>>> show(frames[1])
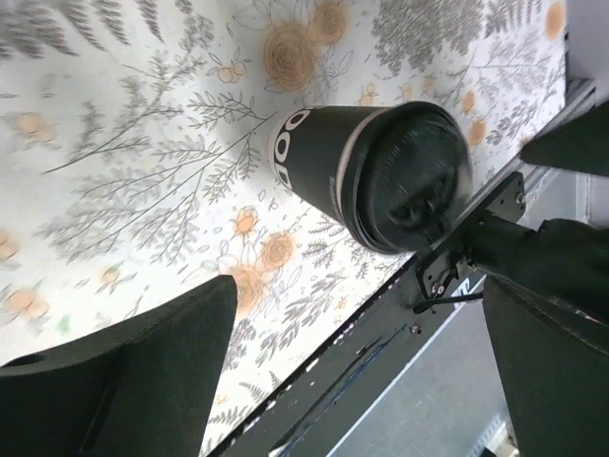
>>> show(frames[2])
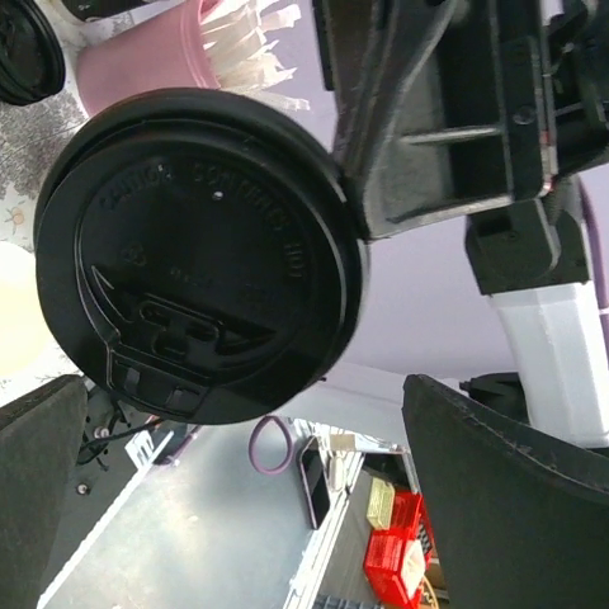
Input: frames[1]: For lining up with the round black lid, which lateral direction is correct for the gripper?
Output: right
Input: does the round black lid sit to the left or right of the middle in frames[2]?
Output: left
